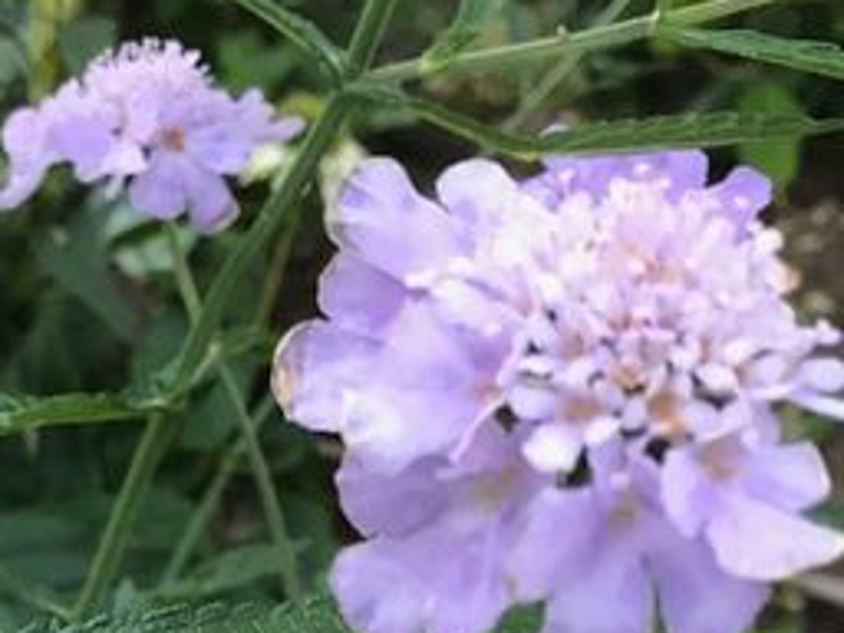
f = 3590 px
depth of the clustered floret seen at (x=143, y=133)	47 cm
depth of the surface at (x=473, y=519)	34 cm
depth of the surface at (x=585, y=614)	33 cm
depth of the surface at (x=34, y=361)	62 cm
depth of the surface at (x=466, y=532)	34 cm
